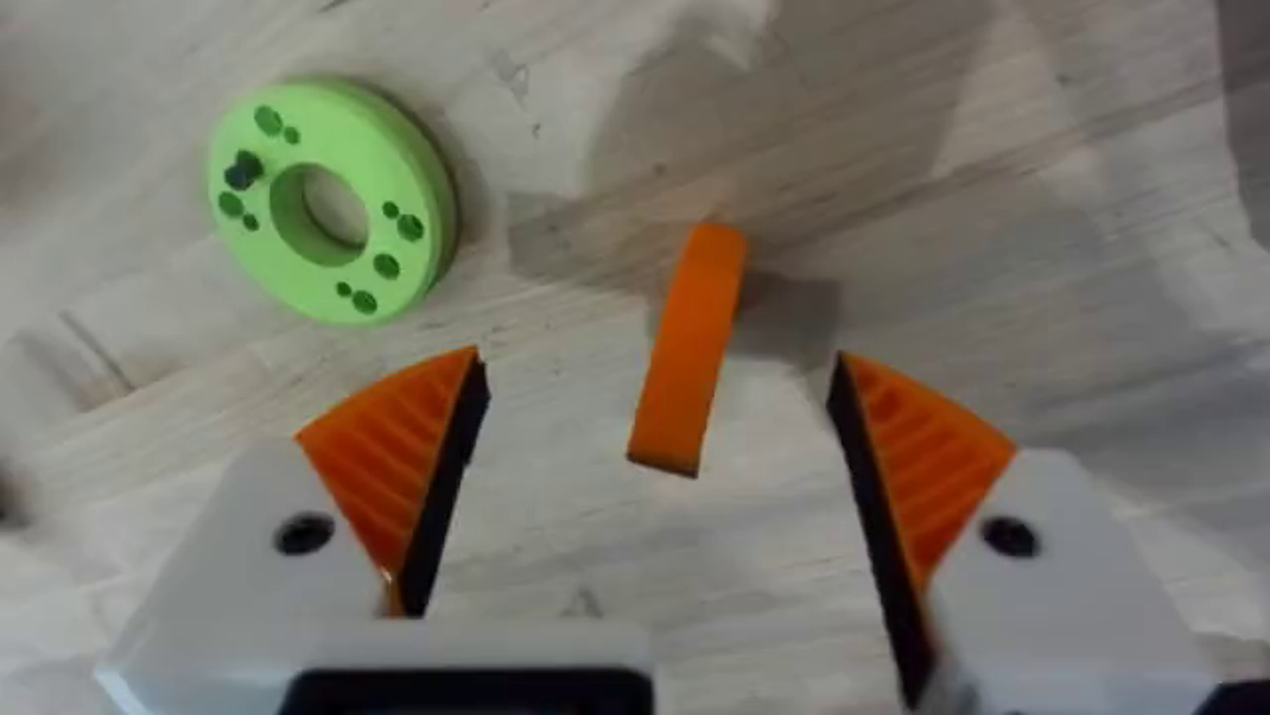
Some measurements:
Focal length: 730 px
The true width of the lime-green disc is 9cm.
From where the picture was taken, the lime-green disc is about 25cm away.
